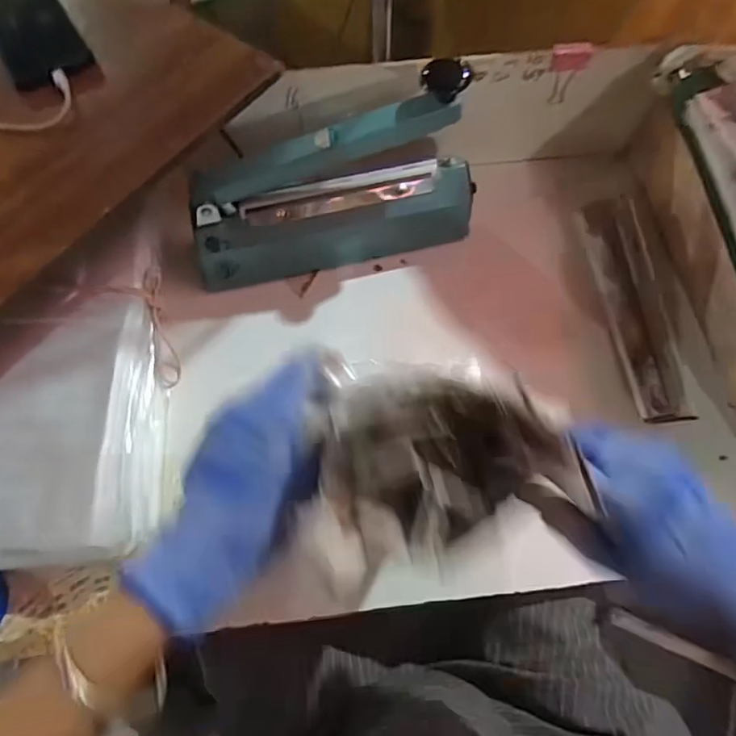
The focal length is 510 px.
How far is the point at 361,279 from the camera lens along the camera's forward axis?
59.5 cm

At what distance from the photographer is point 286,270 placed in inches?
22.80

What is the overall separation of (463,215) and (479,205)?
0.06 meters

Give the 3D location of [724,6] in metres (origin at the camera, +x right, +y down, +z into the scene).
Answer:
(0.428, -0.434, 0.613)

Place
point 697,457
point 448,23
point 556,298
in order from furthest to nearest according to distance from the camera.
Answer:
point 448,23, point 556,298, point 697,457

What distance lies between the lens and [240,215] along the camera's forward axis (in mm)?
525

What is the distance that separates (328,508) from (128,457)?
28.9 cm

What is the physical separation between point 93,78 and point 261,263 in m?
0.24

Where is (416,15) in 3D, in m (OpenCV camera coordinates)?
(0.160, -1.172, 1.700)

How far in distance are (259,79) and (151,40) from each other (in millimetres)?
134

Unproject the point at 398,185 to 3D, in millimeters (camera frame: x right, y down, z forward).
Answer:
(32, -193, 539)

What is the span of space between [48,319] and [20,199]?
4.55 inches

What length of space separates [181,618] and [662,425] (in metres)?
0.47

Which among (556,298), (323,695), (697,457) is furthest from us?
(556,298)

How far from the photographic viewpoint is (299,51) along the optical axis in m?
1.40

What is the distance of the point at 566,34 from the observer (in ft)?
3.90

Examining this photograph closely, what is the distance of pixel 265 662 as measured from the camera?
1.434 feet

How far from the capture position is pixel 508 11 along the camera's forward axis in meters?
1.18

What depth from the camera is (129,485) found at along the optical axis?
0.44 m

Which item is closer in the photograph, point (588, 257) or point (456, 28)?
point (588, 257)

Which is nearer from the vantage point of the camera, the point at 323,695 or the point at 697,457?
the point at 323,695

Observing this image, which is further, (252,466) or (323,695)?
(323,695)

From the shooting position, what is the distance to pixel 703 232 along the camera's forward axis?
1.817ft
